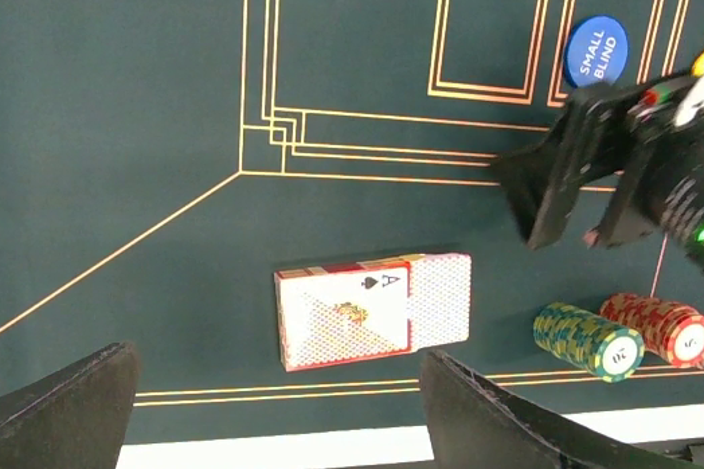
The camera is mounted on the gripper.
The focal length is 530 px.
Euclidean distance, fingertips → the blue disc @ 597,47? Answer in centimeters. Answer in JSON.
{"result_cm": 35.8}
